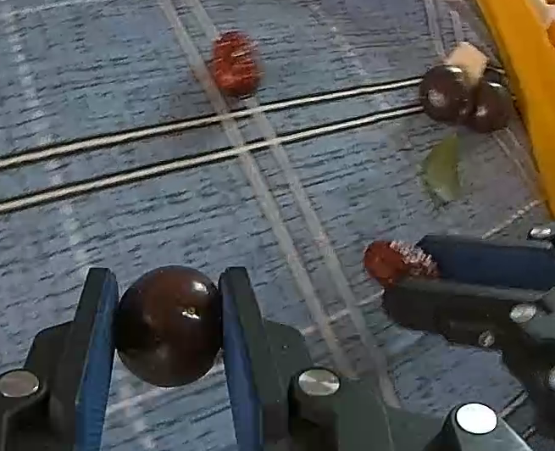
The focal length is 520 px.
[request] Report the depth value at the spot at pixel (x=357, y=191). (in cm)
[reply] 21.4
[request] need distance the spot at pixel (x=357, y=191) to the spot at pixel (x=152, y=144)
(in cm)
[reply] 8.6
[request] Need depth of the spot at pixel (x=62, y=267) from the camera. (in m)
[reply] 0.151
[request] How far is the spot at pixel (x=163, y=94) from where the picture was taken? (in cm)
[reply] 19.4
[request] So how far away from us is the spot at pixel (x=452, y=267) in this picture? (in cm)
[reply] 18.4
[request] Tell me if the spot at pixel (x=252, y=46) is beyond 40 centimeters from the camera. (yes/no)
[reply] no
